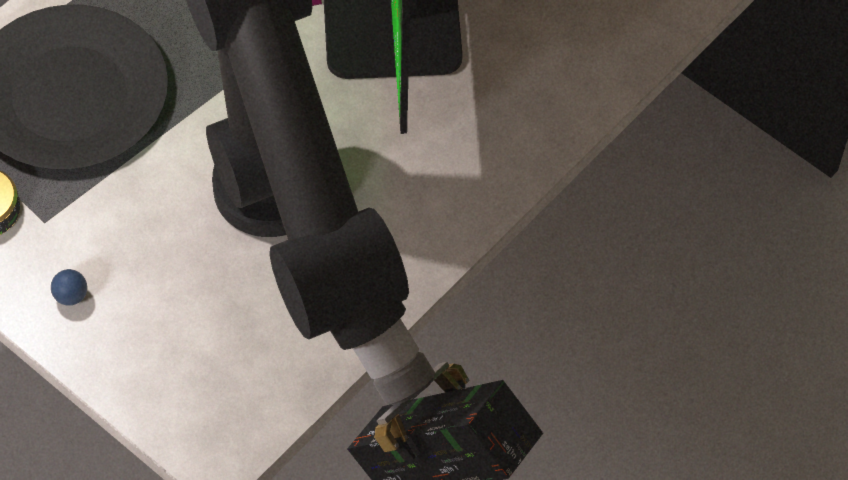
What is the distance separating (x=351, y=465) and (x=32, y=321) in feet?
3.35

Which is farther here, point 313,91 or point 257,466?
point 257,466

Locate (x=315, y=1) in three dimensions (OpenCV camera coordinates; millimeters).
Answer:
(-138, -303, 3066)

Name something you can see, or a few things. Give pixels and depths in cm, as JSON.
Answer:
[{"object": "box", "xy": [454, 437], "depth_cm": 248.8}]

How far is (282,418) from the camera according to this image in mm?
2766

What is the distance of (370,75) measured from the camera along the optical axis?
118.21 inches

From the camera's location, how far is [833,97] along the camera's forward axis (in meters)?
3.87

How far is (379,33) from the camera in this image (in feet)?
9.95

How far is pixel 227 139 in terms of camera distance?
279.1 cm

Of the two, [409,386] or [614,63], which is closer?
[409,386]

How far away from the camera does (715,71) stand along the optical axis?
4063 millimetres

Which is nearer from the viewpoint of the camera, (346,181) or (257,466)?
(346,181)

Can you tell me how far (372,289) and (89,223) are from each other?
539mm

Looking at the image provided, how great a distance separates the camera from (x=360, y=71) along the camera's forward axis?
300.3 centimetres

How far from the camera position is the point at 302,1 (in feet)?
8.54

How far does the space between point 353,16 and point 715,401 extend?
3.579 feet

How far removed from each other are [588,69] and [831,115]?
1.00 m

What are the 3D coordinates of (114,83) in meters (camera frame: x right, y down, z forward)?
(-0.384, -0.194, 2.993)
